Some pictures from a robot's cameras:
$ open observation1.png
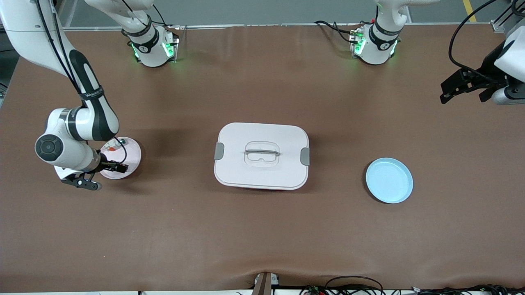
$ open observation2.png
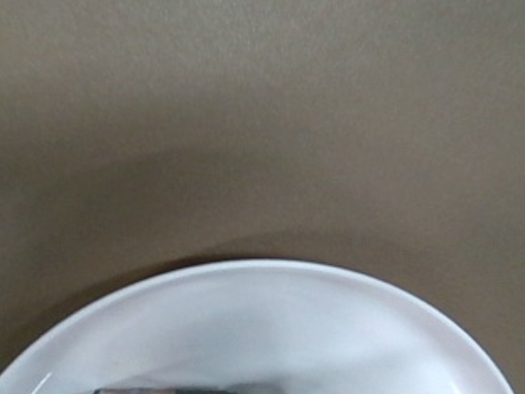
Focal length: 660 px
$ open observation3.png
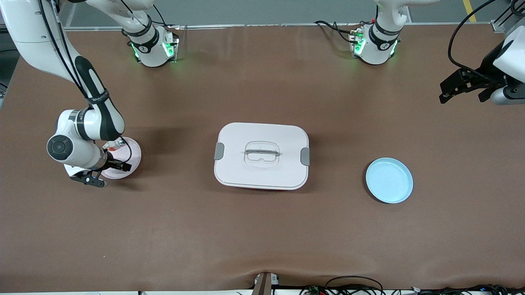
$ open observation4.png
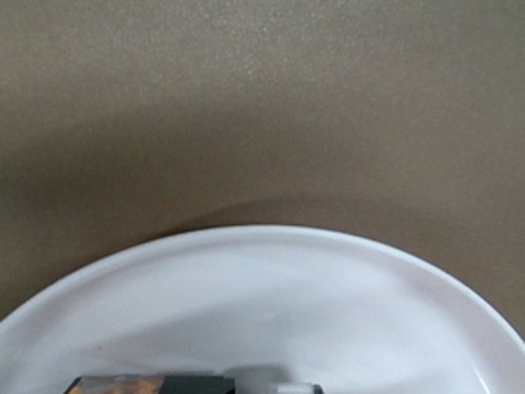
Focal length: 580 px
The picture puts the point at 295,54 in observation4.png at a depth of 15.0 cm.
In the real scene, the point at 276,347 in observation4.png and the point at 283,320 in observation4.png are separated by 0.9 cm, point to point.
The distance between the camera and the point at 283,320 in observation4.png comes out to 15.7 cm.
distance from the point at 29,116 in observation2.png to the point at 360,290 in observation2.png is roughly 10.5 cm
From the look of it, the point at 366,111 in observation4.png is 15.5 cm from the camera.
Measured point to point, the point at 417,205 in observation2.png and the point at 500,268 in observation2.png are 3.6 cm apart.
